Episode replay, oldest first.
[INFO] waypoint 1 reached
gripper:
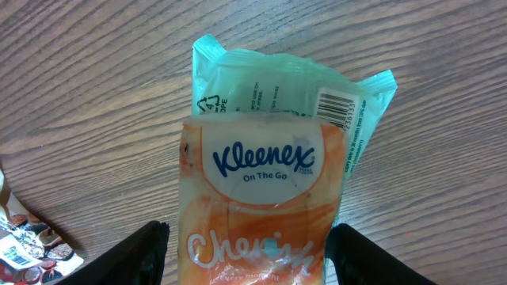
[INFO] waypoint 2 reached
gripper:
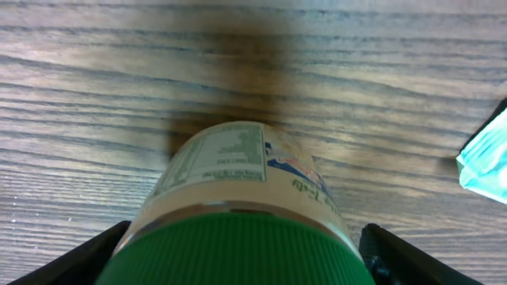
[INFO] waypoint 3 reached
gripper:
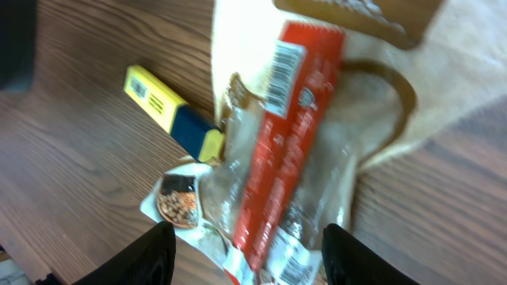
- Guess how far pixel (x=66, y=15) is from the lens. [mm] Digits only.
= 246
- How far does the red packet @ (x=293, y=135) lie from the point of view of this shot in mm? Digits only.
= 116
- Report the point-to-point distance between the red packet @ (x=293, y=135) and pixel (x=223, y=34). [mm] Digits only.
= 71
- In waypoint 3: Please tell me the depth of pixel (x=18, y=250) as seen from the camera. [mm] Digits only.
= 391
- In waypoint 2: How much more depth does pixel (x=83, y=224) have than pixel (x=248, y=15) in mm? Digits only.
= 35
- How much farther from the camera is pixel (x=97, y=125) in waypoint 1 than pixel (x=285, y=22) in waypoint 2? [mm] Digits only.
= 130
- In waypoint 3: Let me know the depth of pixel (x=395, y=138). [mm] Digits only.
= 128
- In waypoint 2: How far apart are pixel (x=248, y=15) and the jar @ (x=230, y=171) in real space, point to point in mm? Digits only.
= 57
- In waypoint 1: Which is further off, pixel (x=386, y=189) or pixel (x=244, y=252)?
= pixel (x=386, y=189)
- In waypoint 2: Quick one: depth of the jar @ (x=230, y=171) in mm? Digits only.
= 72
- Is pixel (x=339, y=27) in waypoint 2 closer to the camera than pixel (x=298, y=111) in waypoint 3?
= yes
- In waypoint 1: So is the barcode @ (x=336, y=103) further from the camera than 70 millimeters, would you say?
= yes
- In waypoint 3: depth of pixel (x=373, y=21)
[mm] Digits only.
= 106
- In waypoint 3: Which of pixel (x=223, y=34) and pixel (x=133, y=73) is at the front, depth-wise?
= pixel (x=223, y=34)
